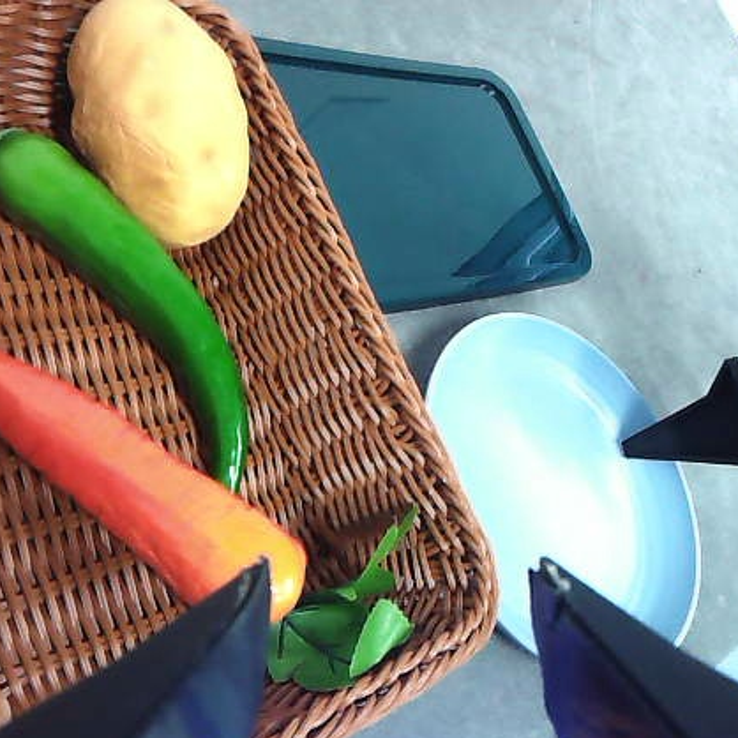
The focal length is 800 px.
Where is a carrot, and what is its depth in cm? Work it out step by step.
Position in the image: (117, 474)
Edge pixels: (91, 513), (146, 435)
Size in pixels = √((146 − 91)² + (513 − 435)²) = 95 px
True size ≈ 3.1 cm
Depth = focal length × true size ÷ size in pixels = 800 × 3.1 ÷ 95 = 26.1 cm
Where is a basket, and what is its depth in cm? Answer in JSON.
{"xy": [357, 406], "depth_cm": 32.8}
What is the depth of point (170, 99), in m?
0.293
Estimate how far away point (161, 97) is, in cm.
29.1
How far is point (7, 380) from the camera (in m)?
0.260
